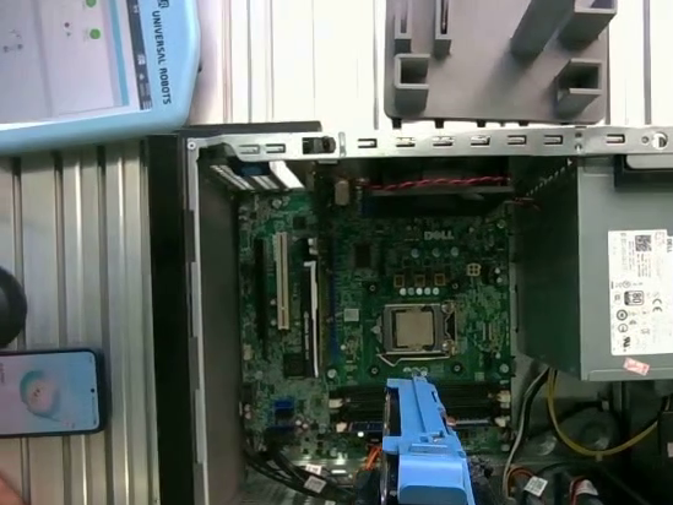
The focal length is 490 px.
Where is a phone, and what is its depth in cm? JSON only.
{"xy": [50, 389], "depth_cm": 44.0}
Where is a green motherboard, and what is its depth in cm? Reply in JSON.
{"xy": [358, 300], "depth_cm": 44.1}
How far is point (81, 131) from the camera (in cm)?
41.4
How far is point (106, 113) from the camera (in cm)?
41.5
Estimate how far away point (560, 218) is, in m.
0.330
